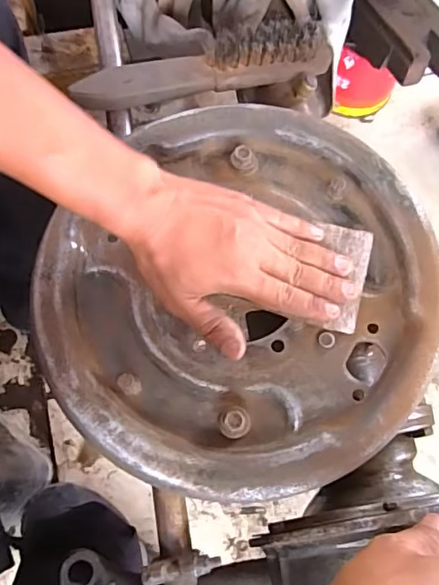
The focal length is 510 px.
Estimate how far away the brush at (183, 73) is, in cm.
45.4
